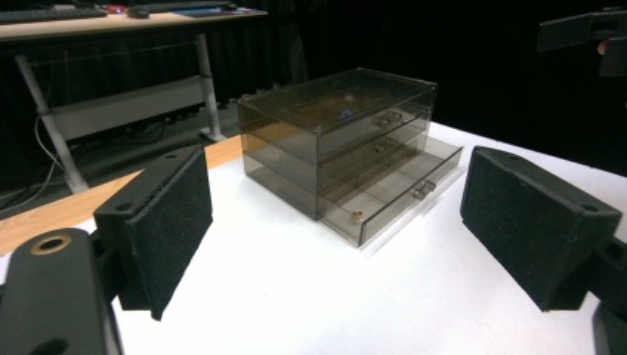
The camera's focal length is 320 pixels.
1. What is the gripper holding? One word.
Nothing
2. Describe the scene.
A smoky, see-through plastic drawer unit sits on a white surface with its bottom drawer pulled out. Two black gripper fingers frame the view from either side. Behind it are a dark backdrop and a desk with a light-coloured metal frame.
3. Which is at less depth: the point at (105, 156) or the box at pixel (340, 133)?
Of the box at pixel (340, 133) and the point at (105, 156), the one nearer the lens is the box at pixel (340, 133).
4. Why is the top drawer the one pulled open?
It's the bottom drawer that's open.
